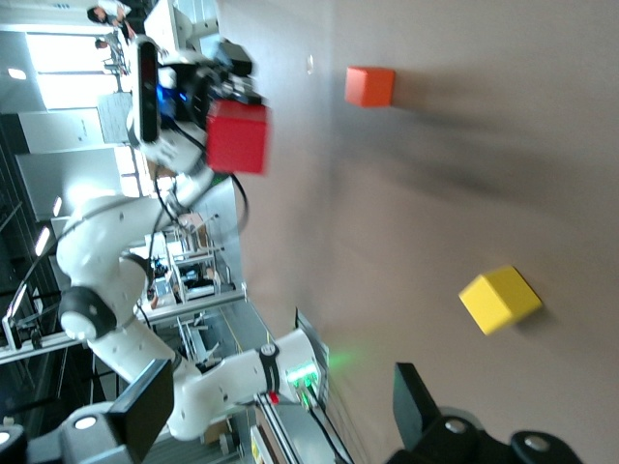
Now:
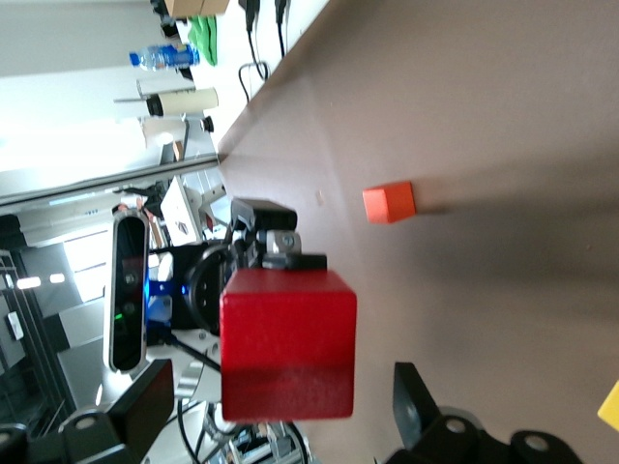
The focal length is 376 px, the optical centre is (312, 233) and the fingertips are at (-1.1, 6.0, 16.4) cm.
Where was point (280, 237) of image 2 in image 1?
[244, 79]
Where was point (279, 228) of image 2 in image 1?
[240, 75]
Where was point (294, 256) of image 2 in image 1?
[248, 96]
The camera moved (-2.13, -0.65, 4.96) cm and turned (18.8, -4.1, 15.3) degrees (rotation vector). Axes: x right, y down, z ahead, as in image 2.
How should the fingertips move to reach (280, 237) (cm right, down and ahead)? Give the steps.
Match in image 1: (244, 79)
Lens distortion: small
With the camera's turn undone = (244, 79) rotated by (-18.8, 4.1, -15.3) degrees = (255, 228)
Disparity in x = 255 - 280 = -25 px
Pixels from centre = 255 - 312 = -57 px
Depth = (focal length · move right - pixels from centre · move ahead) / disparity = (376 · (-2.13) - (-57) · 4.96) / (-25) = (-800.88 - (-282.72)) / (-25) = -518.16 / (-25) = 20.7 cm
Right of the camera = (x - centre x) · depth / focal length = (280 - 312) · 20.7 / 376 = -1.8 cm
Down from the camera = (y - centre y) · depth / focal length = (237 - 233) · 20.7 / 376 = 0.2 cm
Offset = (right, down, depth) - fingertips = (-1.8, 0.2, 20.7) - (-1.1, 6.0, 16.4) = (-0.7, -5.8, 4.3) cm
Between the fingers? no
